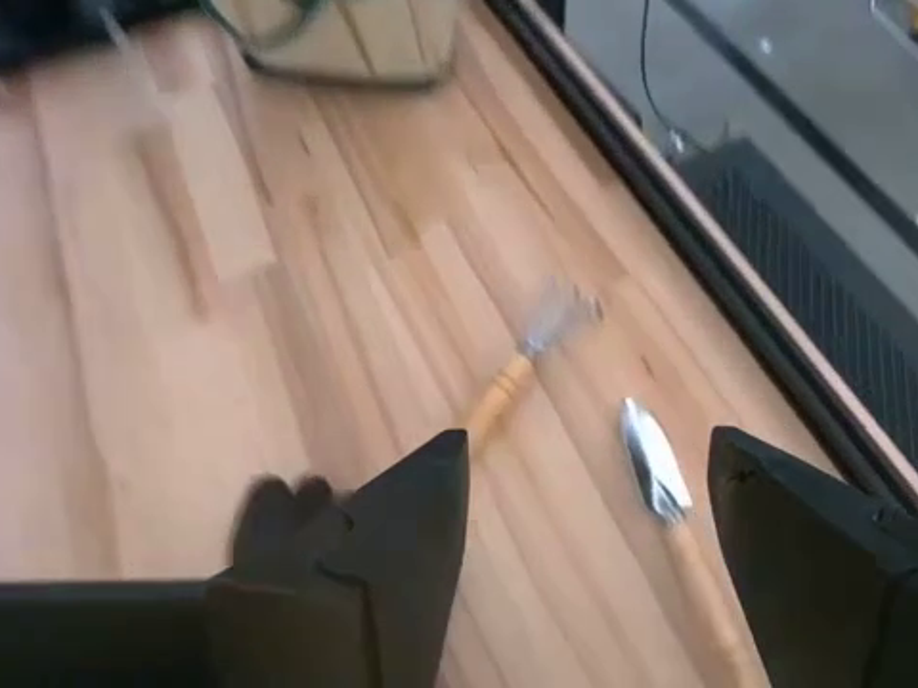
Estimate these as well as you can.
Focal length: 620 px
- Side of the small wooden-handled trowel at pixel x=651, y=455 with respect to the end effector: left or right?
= right
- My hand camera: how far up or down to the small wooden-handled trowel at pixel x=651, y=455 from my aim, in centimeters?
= 12.7 down
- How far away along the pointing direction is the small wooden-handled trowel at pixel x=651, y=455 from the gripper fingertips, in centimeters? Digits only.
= 21.5
